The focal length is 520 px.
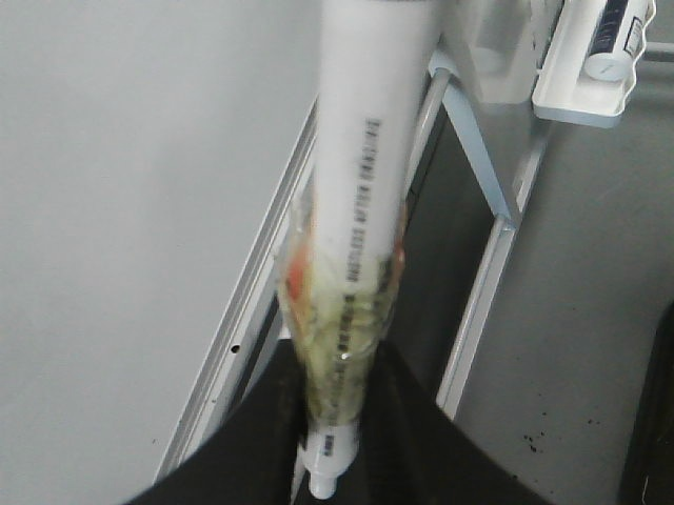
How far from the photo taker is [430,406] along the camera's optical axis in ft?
0.283

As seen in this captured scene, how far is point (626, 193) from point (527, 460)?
1.630 feet

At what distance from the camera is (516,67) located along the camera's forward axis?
0.458 meters

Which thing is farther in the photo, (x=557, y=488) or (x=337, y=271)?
(x=557, y=488)

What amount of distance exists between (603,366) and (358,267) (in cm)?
93.1

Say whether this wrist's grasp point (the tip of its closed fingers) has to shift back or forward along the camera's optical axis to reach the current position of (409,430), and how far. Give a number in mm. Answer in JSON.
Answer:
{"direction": "back", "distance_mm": 38}

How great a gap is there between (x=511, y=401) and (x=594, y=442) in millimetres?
136

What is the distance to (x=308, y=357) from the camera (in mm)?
94

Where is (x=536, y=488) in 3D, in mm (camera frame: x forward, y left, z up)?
(853, -323, -419)

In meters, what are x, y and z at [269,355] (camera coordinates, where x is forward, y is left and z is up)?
(0.198, 0.026, -0.047)

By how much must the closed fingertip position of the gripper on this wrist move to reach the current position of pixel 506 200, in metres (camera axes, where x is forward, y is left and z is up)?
(0.385, -0.162, 0.063)

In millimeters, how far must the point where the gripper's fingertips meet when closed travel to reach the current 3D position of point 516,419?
887

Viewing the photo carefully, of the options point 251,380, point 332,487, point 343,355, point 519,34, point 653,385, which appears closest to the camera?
point 343,355

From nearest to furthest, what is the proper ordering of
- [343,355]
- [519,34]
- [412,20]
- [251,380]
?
[412,20], [343,355], [251,380], [519,34]

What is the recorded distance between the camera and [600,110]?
51.0 cm

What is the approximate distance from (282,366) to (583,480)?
2.996 ft

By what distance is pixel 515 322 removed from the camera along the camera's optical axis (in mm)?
944

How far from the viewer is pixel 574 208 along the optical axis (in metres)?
0.962

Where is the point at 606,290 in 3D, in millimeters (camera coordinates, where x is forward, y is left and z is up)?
(903, -463, -103)

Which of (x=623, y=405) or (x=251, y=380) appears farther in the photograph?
(x=623, y=405)

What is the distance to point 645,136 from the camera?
958mm

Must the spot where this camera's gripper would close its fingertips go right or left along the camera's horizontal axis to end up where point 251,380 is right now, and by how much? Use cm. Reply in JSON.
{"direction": "left", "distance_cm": 3.4}

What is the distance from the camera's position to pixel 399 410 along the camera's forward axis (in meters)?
0.084

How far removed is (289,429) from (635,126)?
107.4cm

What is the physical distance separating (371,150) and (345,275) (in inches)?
0.83

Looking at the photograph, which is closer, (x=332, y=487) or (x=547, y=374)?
(x=332, y=487)

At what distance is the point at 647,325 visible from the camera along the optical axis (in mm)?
865
